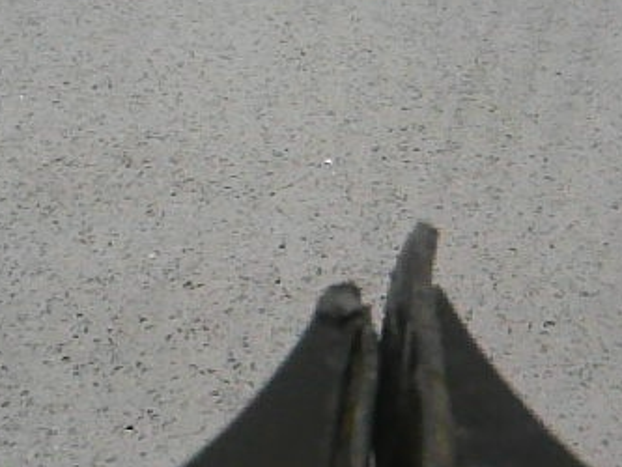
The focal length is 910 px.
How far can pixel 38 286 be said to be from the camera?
35.5cm

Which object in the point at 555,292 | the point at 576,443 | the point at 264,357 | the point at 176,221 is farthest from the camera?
the point at 176,221

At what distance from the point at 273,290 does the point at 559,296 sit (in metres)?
0.112

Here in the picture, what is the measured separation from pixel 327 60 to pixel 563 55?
0.443 feet

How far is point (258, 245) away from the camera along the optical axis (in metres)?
0.375

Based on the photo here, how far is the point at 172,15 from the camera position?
20.30 inches

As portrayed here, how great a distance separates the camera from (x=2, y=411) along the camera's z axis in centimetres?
31.3

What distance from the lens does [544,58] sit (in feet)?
1.635

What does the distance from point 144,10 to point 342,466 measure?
1.537 feet

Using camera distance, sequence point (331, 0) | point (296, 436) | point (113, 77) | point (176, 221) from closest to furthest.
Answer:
point (296, 436) < point (176, 221) < point (113, 77) < point (331, 0)

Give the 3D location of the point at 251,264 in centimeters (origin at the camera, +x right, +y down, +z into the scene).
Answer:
(-2.3, 1.2, 36.7)

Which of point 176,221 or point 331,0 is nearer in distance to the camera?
point 176,221

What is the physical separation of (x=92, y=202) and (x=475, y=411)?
32.5 cm

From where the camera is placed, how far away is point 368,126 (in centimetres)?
44.2

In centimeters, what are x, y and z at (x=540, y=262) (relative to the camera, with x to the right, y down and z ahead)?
(9.4, 1.2, 37.3)

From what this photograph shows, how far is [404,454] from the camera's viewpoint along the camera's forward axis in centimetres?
9.3

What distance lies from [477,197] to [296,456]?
335 millimetres

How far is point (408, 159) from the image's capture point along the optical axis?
423 millimetres

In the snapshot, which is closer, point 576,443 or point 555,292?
point 576,443

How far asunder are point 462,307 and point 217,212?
11.1 cm

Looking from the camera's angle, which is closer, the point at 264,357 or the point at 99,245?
the point at 264,357

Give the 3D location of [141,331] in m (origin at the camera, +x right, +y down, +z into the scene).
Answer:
(-0.060, 0.034, 0.340)

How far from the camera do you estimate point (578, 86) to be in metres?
0.478
